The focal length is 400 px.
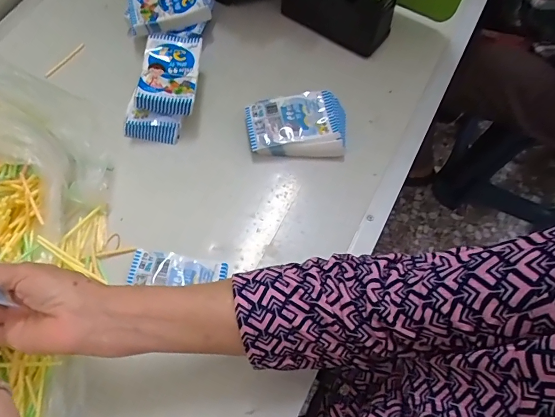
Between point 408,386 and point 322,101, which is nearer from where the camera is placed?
point 408,386

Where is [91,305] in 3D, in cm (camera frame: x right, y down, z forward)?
(-13.9, 7.2, 28.9)

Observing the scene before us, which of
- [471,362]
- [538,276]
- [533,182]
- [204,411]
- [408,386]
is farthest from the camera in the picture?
[533,182]

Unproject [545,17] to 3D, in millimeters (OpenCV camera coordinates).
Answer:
(378, -269, 612)

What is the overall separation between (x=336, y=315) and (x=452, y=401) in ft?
0.304

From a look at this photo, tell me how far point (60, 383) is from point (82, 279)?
137 millimetres

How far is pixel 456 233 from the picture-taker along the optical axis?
1172mm

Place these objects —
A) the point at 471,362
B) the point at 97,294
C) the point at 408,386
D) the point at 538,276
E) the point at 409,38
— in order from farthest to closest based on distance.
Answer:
the point at 409,38 → the point at 408,386 → the point at 97,294 → the point at 471,362 → the point at 538,276

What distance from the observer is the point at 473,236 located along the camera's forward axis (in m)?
1.170

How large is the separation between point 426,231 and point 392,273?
92.5 cm

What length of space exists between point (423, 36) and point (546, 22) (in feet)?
0.609

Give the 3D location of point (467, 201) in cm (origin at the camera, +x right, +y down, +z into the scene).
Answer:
(52.2, -2.0, 116.0)

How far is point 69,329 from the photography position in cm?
28.6

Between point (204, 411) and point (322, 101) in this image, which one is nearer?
point (204, 411)

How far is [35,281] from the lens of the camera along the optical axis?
0.949 feet

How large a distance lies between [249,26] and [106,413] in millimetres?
541

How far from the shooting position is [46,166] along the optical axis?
413 millimetres

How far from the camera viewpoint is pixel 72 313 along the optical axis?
286mm

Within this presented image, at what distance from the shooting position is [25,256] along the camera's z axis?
1.354 ft

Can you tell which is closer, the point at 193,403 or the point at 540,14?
the point at 193,403

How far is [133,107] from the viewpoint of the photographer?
486 millimetres

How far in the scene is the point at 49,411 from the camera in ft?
1.149
